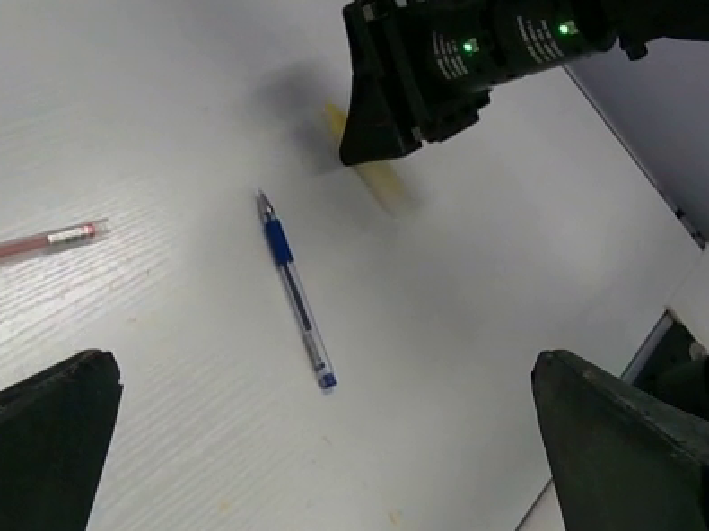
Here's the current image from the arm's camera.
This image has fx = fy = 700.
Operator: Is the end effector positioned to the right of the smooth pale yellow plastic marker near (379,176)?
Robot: nope
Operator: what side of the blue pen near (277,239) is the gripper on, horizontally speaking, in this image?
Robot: right
